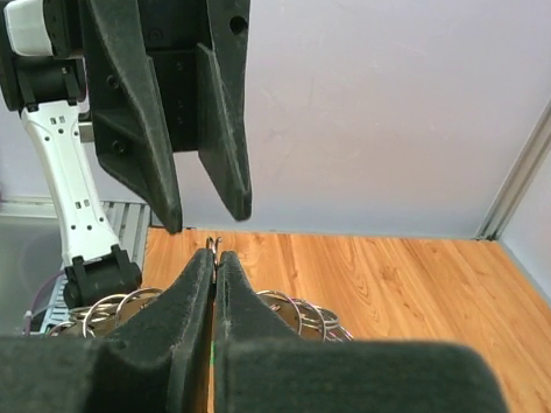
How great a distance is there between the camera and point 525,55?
0.804 metres

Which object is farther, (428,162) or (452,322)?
(428,162)

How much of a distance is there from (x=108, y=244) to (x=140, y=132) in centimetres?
39.3

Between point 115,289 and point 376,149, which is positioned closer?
point 115,289

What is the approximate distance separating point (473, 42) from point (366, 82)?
0.184m

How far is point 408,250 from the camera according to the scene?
0.900 m

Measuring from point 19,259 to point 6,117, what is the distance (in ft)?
0.786

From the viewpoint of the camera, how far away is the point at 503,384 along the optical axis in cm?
67.9

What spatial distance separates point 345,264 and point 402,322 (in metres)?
0.144

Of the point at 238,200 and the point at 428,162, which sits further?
the point at 428,162

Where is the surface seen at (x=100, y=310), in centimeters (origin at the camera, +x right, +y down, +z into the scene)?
(-20.7, 12.4, 52.3)

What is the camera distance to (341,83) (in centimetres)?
78.6

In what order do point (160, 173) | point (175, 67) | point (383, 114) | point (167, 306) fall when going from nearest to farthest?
point (167, 306)
point (160, 173)
point (175, 67)
point (383, 114)

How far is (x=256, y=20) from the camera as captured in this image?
2.307ft

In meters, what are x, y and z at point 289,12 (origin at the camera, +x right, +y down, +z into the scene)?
(0.021, -0.302, 0.705)

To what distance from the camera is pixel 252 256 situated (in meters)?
0.809

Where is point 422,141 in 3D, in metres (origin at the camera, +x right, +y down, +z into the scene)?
(0.275, -0.122, 0.877)

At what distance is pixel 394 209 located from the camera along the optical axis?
0.962 meters

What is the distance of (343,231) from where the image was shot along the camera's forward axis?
977 millimetres

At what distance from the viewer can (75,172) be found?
52.1 cm

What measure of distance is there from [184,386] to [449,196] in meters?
0.978

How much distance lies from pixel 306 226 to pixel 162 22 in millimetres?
781

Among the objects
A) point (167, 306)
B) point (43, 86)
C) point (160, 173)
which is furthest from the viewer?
point (43, 86)
